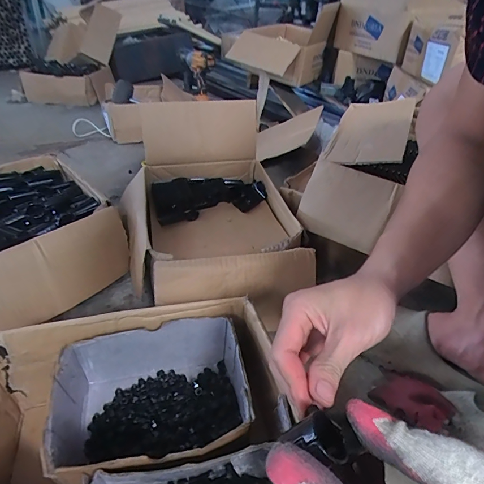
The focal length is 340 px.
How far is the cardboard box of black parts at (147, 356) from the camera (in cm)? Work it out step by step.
Edges: (45, 428), (249, 387)
Actual span ≈ 24.9 cm
Span in pixels = √((249 − 45)² + (428 − 387)²) = 208 px
Depth = focal length × actual span / span in pixels = 340 × 24.9 / 208 = 40.7 cm
